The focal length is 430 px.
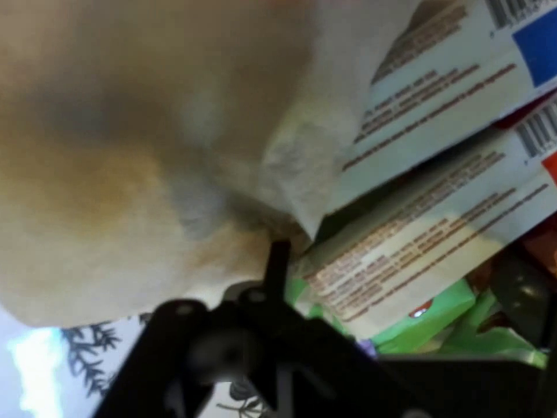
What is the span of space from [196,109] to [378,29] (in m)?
0.048

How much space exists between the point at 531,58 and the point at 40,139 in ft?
0.425

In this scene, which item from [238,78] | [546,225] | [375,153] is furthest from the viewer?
[546,225]

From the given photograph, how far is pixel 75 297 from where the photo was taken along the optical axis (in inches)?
5.47

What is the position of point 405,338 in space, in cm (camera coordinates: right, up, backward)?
(5.8, -5.9, -19.0)

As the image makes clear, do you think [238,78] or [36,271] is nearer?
[238,78]

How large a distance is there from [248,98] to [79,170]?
46 millimetres

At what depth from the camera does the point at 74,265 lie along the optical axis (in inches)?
5.13

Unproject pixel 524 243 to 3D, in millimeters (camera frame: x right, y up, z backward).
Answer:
(90, -13, -149)

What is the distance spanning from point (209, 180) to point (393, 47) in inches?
2.48

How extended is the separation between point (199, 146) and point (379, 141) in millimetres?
52

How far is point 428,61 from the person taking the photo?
0.116 meters

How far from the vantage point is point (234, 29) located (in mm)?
97

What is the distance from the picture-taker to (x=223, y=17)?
0.095m

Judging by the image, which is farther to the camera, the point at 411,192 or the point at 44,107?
the point at 411,192

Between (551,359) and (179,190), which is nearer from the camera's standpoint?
(551,359)

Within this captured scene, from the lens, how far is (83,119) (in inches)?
4.11

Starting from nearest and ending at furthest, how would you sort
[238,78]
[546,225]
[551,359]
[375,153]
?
[551,359] → [238,78] → [375,153] → [546,225]

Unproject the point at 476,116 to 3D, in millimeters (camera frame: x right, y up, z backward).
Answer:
(59, 28, -122)

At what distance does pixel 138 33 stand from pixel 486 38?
89 millimetres

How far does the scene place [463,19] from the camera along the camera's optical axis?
0.111 meters

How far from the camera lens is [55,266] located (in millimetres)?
129

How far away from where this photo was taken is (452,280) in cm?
14.5
